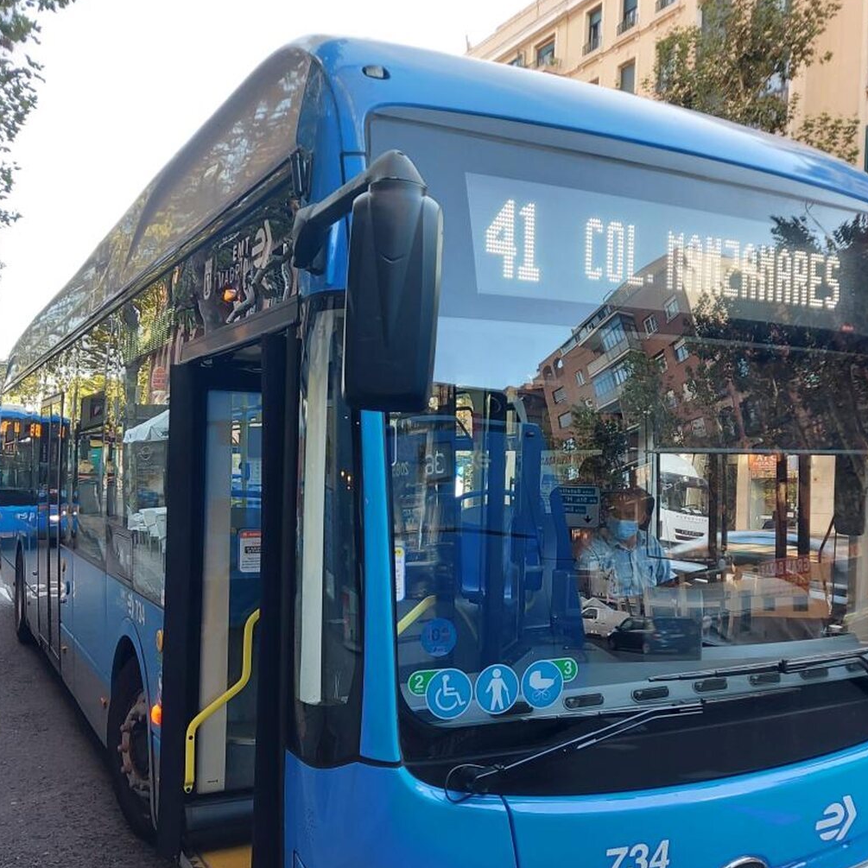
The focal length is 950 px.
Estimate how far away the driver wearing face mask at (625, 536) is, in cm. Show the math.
Edges: (612, 493), (643, 594)
Actual size ≈ 31.4 cm
Size in pixels = √((643 − 612)² + (594 − 493)²) = 106 px
Distance = focal length × actual size ÷ size in pixels = 950 × 31.4 ÷ 106 = 281.4 cm
